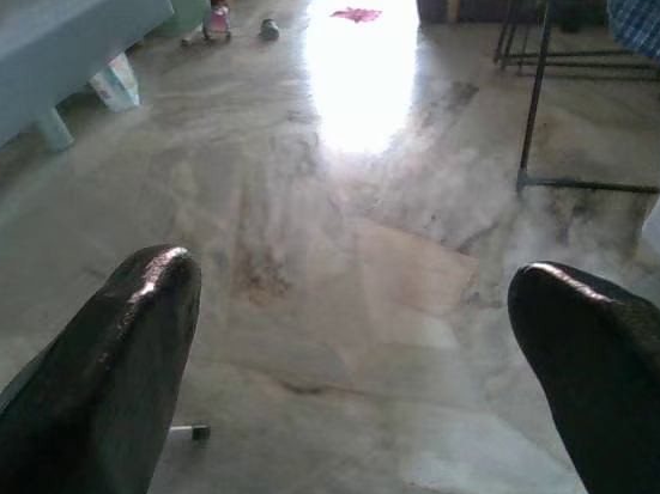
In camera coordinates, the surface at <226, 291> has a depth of 1077 mm.
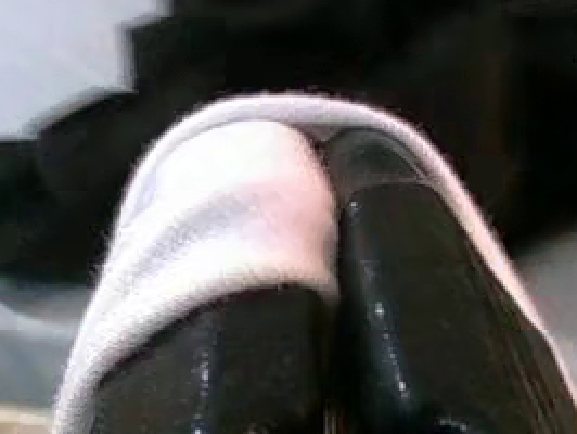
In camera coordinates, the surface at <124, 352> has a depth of 65 mm.
